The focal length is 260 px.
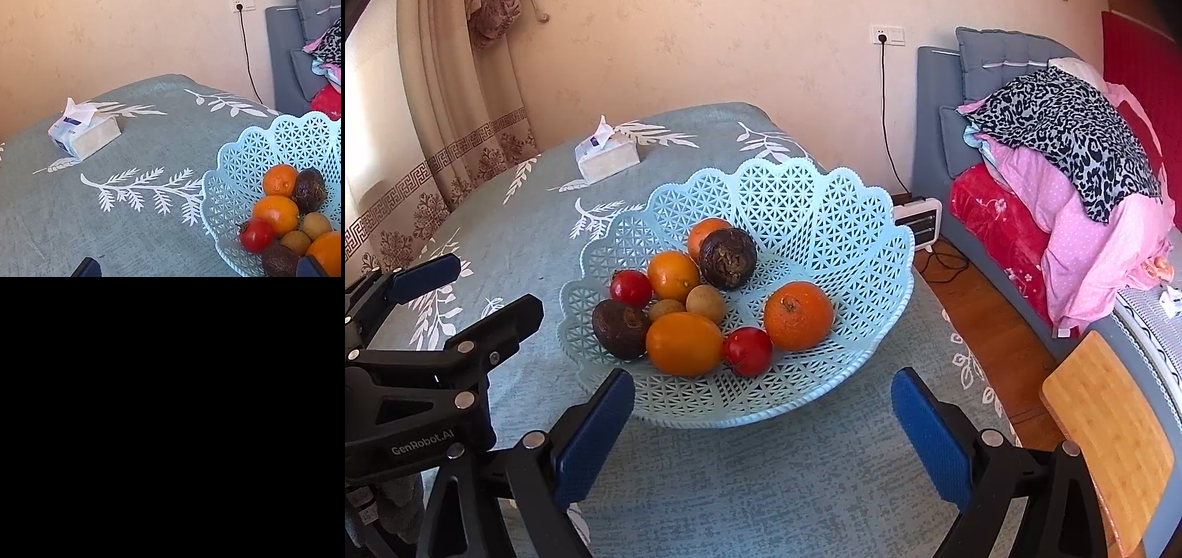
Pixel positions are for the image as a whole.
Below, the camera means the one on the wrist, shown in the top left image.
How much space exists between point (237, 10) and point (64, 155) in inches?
51.86

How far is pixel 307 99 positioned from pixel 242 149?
4.544 ft

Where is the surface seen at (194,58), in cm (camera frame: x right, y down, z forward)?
(12.0, -43.7, 134.4)

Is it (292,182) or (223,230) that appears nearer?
(223,230)

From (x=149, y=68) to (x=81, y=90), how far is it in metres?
0.354

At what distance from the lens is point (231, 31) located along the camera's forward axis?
1375 millimetres

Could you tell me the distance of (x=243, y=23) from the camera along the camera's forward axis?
1383mm

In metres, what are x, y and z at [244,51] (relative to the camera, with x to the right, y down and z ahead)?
(0.428, -0.543, 1.453)

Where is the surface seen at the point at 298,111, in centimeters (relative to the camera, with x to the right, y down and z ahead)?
(79.9, -19.6, 148.1)

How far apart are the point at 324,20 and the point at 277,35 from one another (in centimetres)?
32.9

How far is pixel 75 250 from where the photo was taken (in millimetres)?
248

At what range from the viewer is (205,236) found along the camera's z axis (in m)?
0.225

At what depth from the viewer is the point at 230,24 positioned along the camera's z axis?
1.357 meters

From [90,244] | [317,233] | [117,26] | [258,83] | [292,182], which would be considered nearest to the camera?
[317,233]

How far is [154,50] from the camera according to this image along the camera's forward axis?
4.086ft

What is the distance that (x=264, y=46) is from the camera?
4.893 ft

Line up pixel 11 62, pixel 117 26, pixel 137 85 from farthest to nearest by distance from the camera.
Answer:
1. pixel 117 26
2. pixel 11 62
3. pixel 137 85

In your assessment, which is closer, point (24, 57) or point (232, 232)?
point (232, 232)

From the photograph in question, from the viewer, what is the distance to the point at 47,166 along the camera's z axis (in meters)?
0.428

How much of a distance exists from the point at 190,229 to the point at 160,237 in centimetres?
3.1

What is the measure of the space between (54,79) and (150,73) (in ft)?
1.556

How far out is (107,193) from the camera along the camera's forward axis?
1.049 feet

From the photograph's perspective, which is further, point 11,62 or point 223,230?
point 11,62
